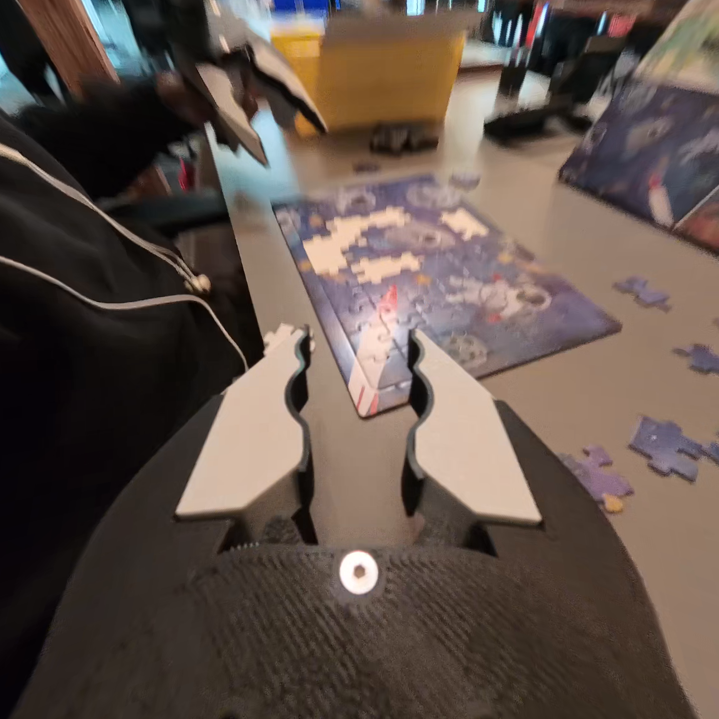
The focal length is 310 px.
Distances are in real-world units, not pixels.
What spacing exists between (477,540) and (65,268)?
24.0 cm

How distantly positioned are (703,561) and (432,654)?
0.626ft

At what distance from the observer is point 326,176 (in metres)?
0.409

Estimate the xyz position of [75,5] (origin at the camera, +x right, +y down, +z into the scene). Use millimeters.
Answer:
(-1037, -1295, 1130)

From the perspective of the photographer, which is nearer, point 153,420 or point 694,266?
point 153,420

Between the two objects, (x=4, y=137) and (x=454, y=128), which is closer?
(x=4, y=137)

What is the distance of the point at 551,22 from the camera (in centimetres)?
183.1

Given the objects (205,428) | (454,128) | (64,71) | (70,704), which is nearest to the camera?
(70,704)

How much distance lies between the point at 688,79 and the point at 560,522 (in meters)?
0.485

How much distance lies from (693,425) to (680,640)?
4.63 inches

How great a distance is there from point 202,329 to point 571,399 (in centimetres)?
27.3

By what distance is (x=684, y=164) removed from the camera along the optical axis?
0.305m

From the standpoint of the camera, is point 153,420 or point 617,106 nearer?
point 153,420

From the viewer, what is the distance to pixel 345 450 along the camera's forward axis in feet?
0.590

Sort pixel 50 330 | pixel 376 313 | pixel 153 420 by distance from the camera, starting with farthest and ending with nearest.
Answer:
pixel 376 313 → pixel 153 420 → pixel 50 330

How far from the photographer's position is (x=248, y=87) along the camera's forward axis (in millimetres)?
351

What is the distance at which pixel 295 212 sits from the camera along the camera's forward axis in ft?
1.147

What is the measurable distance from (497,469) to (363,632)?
0.142 ft

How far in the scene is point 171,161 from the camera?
197.9cm

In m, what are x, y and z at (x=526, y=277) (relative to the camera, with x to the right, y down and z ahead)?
(0.148, -0.073, 0.274)

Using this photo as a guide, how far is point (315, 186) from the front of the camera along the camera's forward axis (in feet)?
1.279

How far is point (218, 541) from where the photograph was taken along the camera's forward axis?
5.8 centimetres

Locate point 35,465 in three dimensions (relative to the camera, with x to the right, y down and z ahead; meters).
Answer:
(-0.144, 0.047, 0.139)
